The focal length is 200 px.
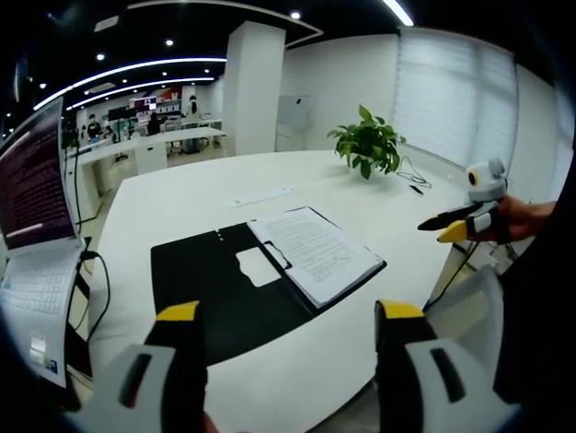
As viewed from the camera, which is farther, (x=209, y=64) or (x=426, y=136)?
(x=209, y=64)

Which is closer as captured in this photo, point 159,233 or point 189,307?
point 189,307

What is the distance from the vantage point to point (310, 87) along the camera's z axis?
2939 mm

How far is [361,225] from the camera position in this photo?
1.866 feet

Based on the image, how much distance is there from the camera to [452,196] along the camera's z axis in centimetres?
99.2

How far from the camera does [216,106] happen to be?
19.490 ft

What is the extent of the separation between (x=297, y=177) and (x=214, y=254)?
59.5 centimetres

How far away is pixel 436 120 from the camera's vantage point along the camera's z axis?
1.596 metres

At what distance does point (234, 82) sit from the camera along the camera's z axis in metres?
2.345

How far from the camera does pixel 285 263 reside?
15.70 inches

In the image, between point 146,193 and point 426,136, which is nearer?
point 146,193

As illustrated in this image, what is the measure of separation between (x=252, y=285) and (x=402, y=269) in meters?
0.354

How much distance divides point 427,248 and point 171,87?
825.2 centimetres

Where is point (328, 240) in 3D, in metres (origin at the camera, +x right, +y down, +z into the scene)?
(0.102, 0.061, 0.476)

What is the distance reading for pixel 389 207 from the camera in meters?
0.702

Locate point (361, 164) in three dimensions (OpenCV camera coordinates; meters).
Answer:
(0.366, -0.261, 0.902)

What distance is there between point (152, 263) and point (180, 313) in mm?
380

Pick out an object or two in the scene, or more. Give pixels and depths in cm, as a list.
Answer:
- folder [214,289]: 32.9 cm
